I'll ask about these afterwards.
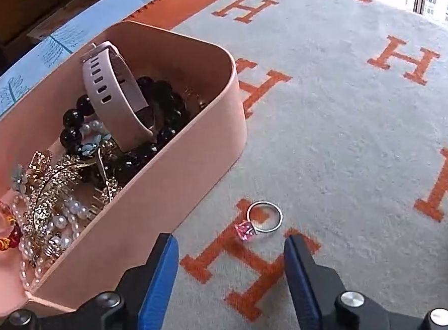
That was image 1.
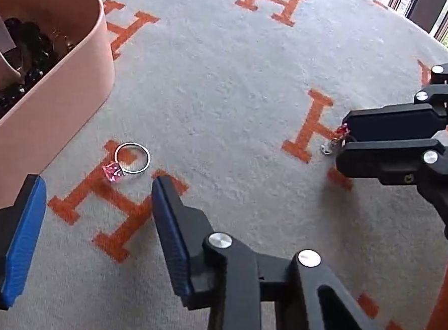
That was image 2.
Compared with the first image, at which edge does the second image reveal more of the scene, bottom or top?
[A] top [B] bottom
[B] bottom
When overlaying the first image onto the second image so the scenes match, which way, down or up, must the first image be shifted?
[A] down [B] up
[B] up
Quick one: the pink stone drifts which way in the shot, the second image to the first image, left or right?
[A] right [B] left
[A] right
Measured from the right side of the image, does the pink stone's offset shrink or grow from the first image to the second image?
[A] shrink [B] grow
[B] grow
